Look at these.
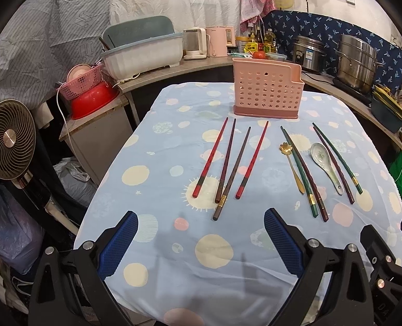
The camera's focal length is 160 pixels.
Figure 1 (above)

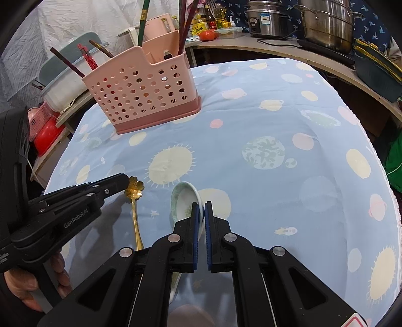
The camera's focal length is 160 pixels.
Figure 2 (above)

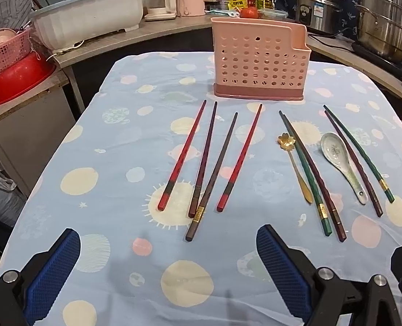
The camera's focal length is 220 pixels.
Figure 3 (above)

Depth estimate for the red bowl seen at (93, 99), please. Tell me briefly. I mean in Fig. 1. Roughly 60.0 cm from the viewpoint.
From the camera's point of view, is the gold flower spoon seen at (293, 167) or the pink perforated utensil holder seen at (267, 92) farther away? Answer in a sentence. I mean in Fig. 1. The pink perforated utensil holder is farther.
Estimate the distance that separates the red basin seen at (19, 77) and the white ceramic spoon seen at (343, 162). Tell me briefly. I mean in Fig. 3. Approximately 90.3 cm.
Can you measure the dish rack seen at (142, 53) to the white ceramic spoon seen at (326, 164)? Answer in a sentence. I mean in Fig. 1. I'd say 78.2 cm.
